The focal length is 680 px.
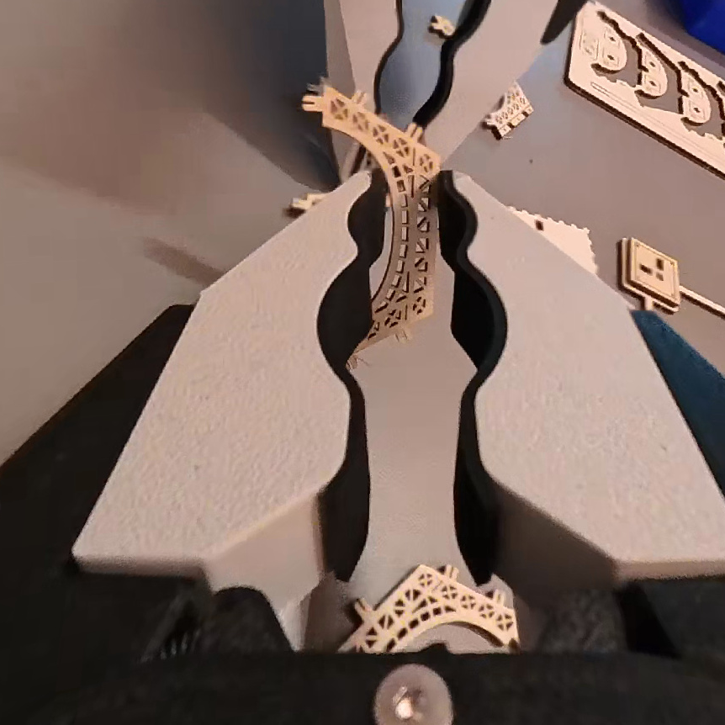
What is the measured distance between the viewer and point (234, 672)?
5.8 cm

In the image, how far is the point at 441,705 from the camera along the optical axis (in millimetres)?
56

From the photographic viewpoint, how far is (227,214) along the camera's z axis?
0.19 metres

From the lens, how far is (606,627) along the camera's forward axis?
0.202 feet

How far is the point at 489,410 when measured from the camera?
8.0 centimetres

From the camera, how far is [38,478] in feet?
0.25

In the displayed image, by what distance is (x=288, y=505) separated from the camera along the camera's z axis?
0.07 meters

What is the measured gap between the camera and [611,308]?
3.63 inches
